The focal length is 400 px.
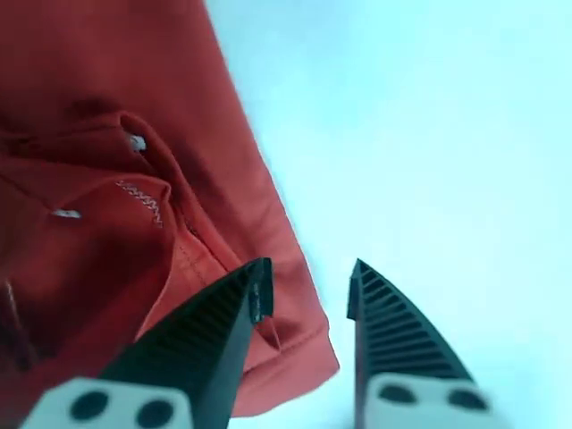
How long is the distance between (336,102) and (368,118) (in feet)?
0.05

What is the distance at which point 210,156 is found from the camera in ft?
0.50

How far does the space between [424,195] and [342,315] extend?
68 millimetres

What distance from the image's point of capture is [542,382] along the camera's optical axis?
0.23 m

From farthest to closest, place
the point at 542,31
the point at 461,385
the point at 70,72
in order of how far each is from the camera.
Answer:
1. the point at 542,31
2. the point at 70,72
3. the point at 461,385

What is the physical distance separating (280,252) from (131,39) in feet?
0.31

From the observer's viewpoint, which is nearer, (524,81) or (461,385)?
(461,385)

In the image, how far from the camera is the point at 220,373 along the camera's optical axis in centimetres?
8.9

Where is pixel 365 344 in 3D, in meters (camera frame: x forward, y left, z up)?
(0.093, -0.016, -0.030)

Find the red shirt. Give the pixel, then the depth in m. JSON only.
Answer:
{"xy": [108, 134], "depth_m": 0.142}

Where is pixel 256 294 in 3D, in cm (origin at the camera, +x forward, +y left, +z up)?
(12.2, 1.2, -2.4)

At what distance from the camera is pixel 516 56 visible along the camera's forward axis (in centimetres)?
16.7

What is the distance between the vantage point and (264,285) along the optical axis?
5.04 inches

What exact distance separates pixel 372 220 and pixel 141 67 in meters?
0.11

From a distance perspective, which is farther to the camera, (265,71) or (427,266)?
(427,266)

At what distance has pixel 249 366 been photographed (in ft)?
0.52

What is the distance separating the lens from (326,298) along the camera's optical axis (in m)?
0.19

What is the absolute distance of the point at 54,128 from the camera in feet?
0.47
